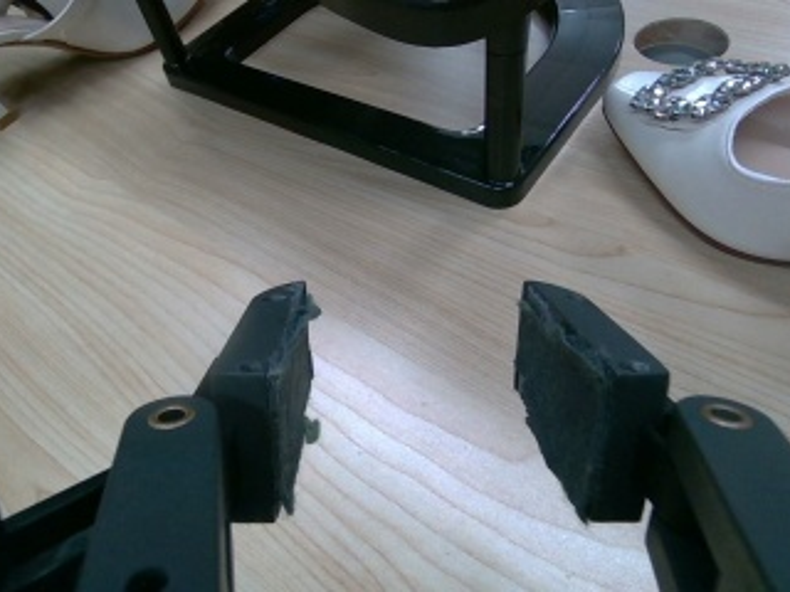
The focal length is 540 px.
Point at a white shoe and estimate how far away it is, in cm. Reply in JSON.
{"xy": [749, 191], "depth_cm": 19.7}
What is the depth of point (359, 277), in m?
0.248
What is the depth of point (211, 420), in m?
0.068
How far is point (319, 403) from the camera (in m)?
0.215
